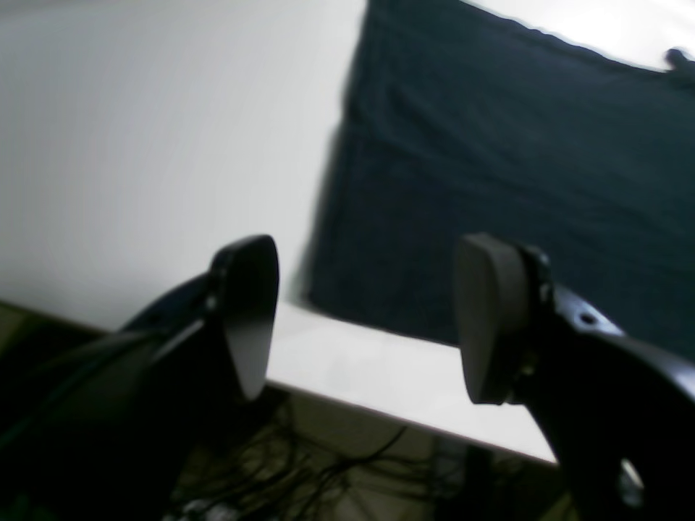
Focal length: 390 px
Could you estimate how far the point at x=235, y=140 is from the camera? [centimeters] 26.1 centimeters.
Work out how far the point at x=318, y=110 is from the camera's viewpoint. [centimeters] 29.1 centimeters.
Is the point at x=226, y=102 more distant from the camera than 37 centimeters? No.
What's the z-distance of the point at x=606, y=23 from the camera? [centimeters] 48.4 centimeters.
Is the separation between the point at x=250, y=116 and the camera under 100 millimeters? No.
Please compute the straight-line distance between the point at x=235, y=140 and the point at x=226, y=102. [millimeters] 38 millimeters.
